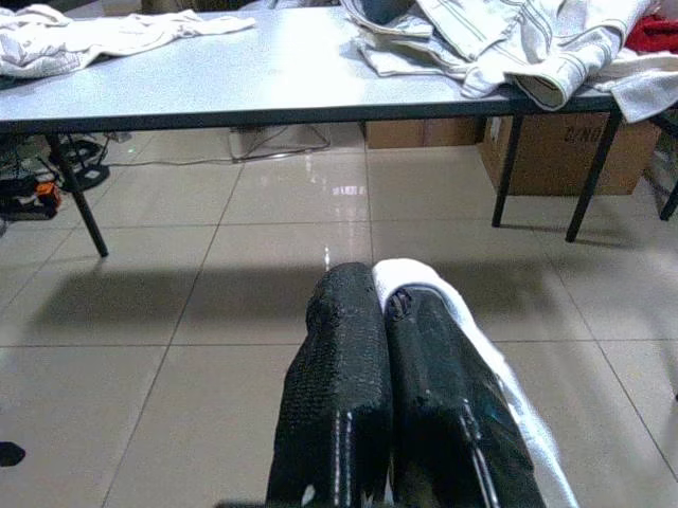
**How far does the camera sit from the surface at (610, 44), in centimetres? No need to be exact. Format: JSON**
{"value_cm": 46}

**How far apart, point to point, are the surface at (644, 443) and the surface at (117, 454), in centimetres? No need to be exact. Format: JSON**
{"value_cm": 109}

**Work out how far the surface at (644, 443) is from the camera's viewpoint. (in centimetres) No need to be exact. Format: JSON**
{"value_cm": 89}

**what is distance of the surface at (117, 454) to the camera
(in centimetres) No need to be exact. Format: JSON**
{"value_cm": 92}

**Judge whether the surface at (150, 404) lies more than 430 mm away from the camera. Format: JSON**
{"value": true}

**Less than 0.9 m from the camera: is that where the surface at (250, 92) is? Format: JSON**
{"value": true}

